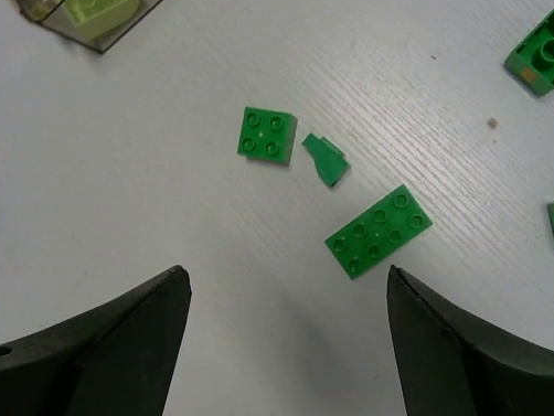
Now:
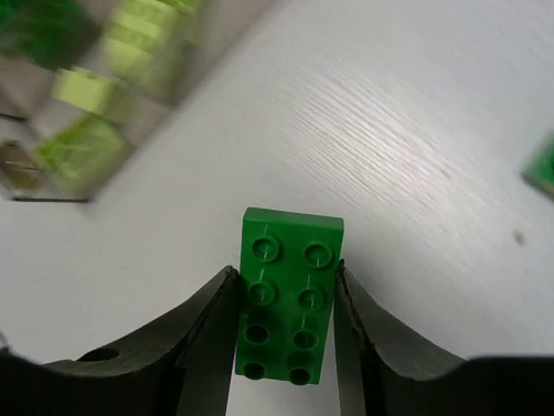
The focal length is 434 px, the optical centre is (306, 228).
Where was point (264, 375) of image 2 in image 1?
moved
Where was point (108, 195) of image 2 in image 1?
[120, 50]
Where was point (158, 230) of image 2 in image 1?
[162, 86]
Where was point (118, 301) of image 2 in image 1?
[117, 151]
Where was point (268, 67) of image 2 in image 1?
out of view
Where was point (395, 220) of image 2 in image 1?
[382, 97]
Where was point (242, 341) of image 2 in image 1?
moved
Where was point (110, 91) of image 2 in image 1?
out of view
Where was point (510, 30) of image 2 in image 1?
out of view
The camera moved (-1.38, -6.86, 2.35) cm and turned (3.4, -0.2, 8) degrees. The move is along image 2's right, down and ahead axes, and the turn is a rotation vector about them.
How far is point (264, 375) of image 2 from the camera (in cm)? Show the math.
Match in image 1: it moved, so can't triangulate
Depth by eye ~ 15.2 cm
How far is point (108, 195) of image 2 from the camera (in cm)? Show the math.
Match in image 1: (120, 50)
Lens distortion: small
Corrected for the turn = (120, 50) rotated by (-3.4, 0.2, -8) degrees = (105, 106)
Shift in y = 106 - 195 = -89 px
Pixels from centre = 106 - 228 = -122 px
Depth = (focal length * move down - pixels from centre * move ahead) / shift = (434 * (-6.86) - (-122) * 2.35) / (-89) = (-2977.24 - (-286.7)) / (-89) = -2690.54 / (-89) = 30.2 cm
